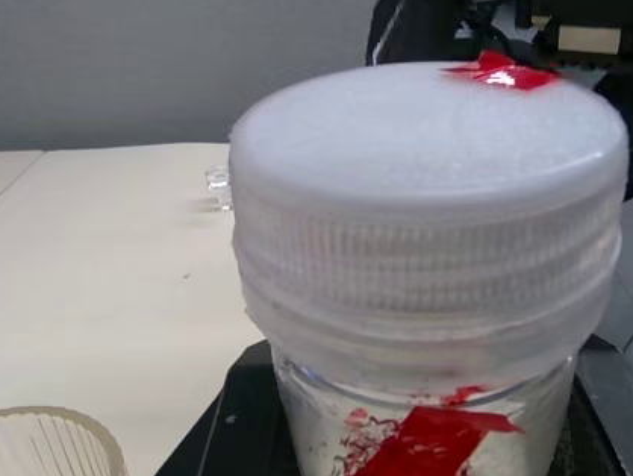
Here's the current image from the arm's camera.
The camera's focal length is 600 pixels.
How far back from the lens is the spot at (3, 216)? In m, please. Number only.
0.495
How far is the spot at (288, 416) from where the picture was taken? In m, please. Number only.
0.066
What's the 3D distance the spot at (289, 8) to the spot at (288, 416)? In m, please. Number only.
0.575
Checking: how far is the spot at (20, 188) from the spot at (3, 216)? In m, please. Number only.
0.052
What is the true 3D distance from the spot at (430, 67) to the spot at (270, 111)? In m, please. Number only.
0.020
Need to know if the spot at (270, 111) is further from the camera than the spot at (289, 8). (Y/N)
N
